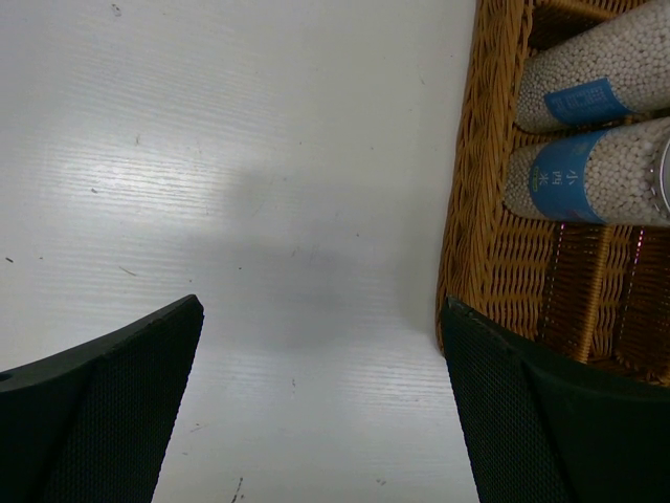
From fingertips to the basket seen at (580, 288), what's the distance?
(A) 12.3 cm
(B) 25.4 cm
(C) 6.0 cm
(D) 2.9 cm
(B) 25.4 cm
